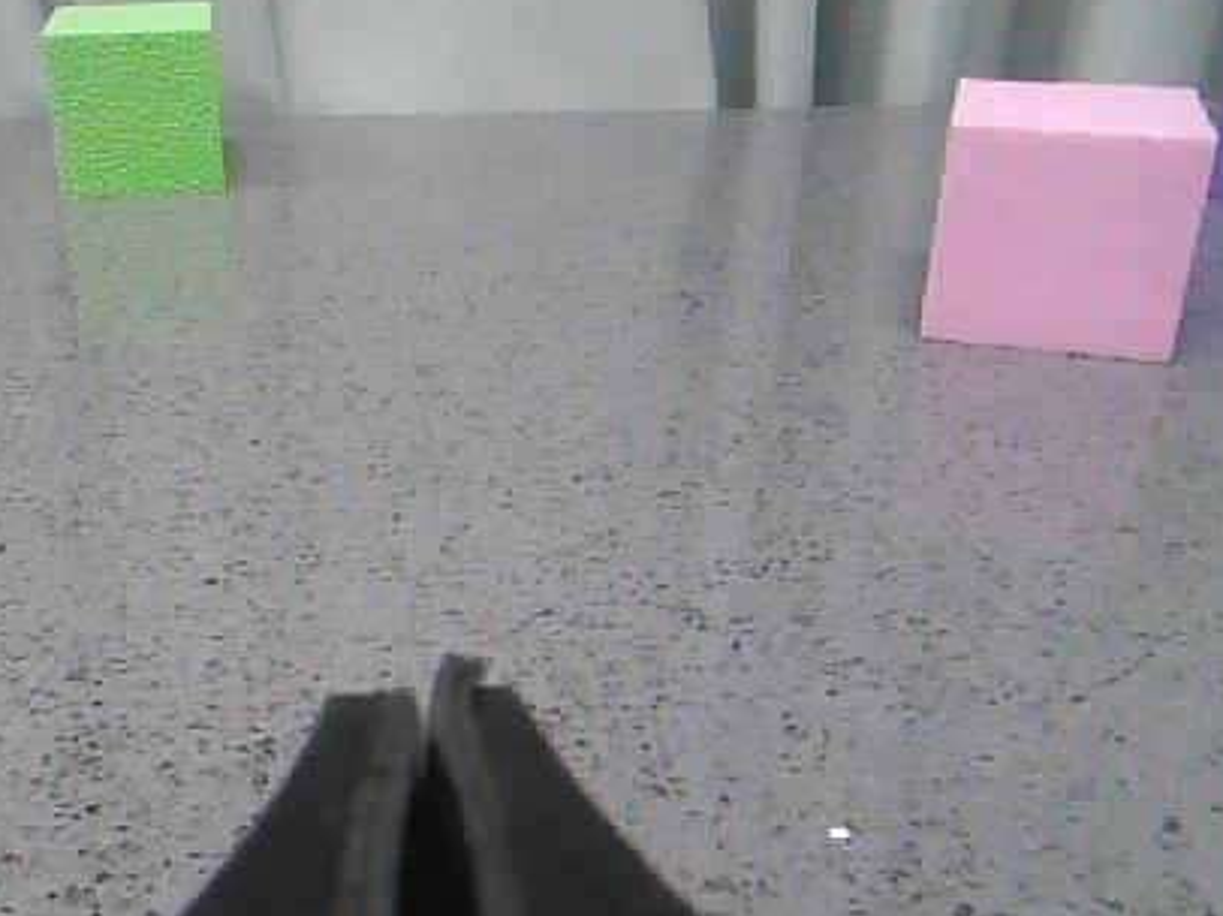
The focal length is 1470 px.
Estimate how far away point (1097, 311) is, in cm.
39.0
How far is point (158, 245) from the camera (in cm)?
50.3
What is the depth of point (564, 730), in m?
0.25
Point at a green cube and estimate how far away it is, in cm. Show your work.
Position in the image: (131, 67)
Opposite edges: (53, 104), (218, 93)
Size in pixels = √((218 - 53)² + (104 - 93)²) = 165 px
True size ≈ 6.0 cm
Distance = focal length × true size / size in pixels = 1470 × 6.0 / 165 = 53.5 cm
